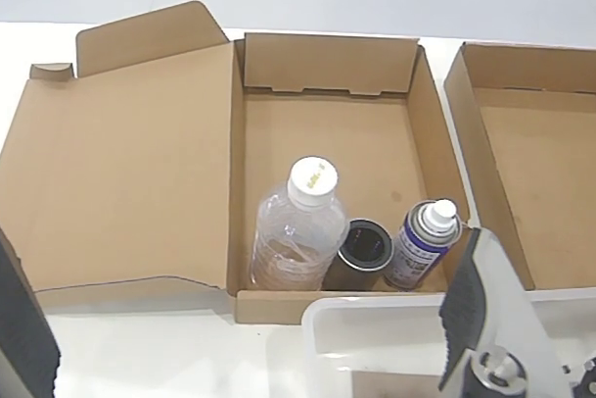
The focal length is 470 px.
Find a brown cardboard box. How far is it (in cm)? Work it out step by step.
Pixel: (135, 170)
Opposite edges: (4, 144), (461, 182)
Size in pixels = sqrt((461 - 4)^2 + (182 - 144)^2) = 459 px
Physical size ≈ 49.5 cm
Distance = focal length * physical size / size in pixels = 470 * 49.5 / 459 = 50.7 cm
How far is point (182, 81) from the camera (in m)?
0.527
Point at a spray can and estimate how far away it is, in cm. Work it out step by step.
Pixel: (431, 230)
Opposite edges: (401, 226), (441, 258)
Size in pixels = sqrt((441 - 401)^2 + (258 - 226)^2) = 51 px
Physical size ≈ 4.0 cm
Distance = focal length * physical size / size in pixels = 470 * 4.0 / 51 = 36.9 cm
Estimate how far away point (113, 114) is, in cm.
53.3
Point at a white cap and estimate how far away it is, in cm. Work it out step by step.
Pixel: (313, 176)
Opposite edges: (312, 157), (312, 208)
Size in pixels = 208 - 157 = 51 px
Physical size ≈ 3.3 cm
Distance = focal length * physical size / size in pixels = 470 * 3.3 / 51 = 30.4 cm
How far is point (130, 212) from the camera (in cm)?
44.8
